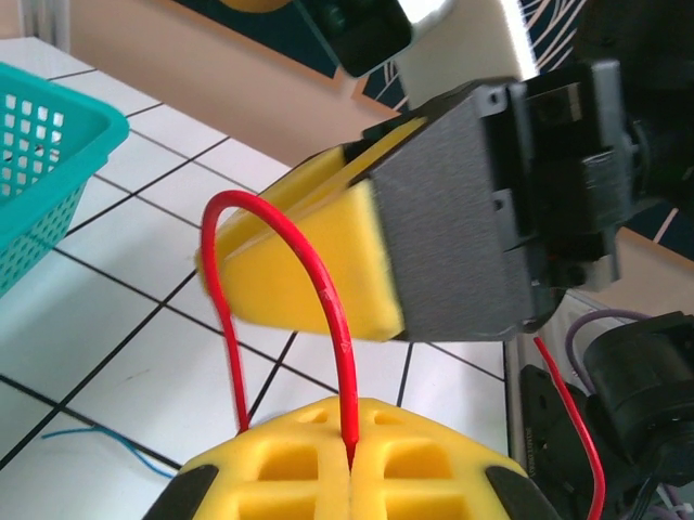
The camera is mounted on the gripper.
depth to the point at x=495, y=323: 10.1 cm
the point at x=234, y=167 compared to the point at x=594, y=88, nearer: the point at x=594, y=88
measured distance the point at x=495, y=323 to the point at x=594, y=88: 6.1 cm
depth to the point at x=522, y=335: 47.5 cm
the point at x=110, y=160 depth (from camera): 43.3 cm
